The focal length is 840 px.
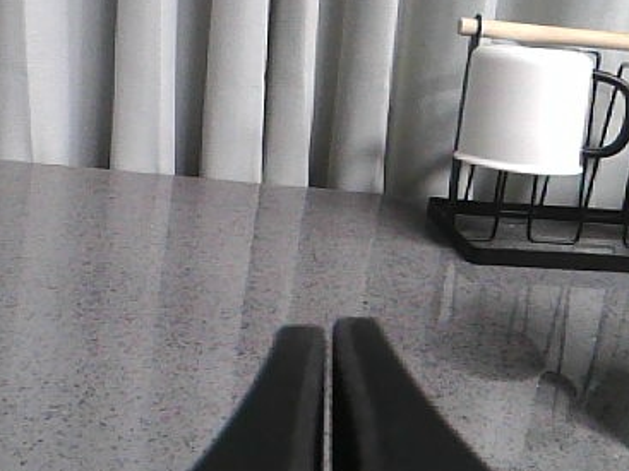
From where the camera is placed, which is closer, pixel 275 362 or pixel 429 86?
pixel 275 362

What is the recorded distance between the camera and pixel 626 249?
27.35 inches

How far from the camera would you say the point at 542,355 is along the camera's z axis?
502mm

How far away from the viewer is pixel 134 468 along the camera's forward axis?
1.165ft

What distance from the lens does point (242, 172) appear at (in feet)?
2.620

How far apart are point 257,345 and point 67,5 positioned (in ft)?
1.414

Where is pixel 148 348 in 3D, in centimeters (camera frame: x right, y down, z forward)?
(-8.8, 5.9, 45.6)

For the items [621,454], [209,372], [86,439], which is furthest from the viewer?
[209,372]

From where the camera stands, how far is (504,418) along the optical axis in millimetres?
426

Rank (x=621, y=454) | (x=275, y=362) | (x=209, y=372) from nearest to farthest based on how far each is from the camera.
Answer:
(x=275, y=362), (x=621, y=454), (x=209, y=372)

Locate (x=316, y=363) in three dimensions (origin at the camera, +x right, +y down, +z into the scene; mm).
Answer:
(0, 15, 103)

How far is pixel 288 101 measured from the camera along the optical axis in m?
0.783

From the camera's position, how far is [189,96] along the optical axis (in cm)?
79.8

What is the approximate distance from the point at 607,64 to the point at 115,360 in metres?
0.469

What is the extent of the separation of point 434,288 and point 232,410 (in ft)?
0.737

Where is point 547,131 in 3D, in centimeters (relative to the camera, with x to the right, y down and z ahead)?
(16.9, -7.5, 59.9)

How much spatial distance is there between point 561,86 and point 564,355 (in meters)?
0.199

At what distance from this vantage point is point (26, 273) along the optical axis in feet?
1.759

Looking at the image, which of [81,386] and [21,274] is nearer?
[81,386]

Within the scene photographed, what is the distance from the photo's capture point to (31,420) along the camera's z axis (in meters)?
0.382

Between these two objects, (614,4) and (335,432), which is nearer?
(335,432)

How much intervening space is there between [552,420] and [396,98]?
1.463ft

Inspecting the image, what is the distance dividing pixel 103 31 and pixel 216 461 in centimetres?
74.5
